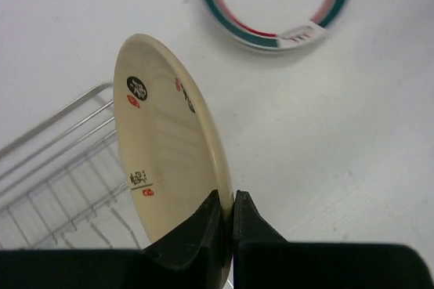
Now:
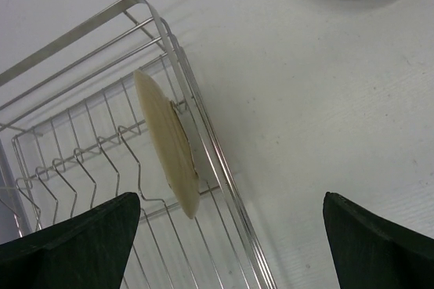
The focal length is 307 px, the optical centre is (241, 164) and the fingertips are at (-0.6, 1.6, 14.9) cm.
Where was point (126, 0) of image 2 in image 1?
[96, 88]
